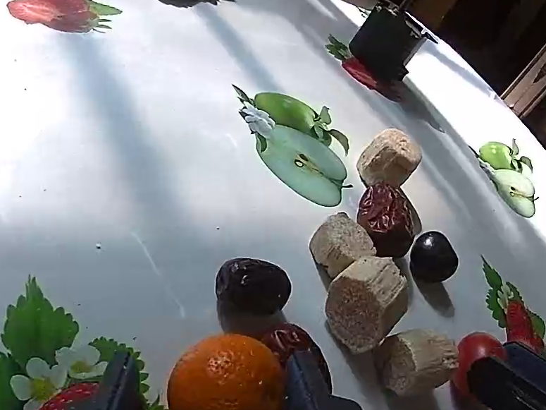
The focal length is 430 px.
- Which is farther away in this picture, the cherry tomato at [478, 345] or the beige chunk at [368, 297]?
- the cherry tomato
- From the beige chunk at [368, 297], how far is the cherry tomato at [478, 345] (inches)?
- 3 in
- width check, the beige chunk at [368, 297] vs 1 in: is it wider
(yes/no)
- yes
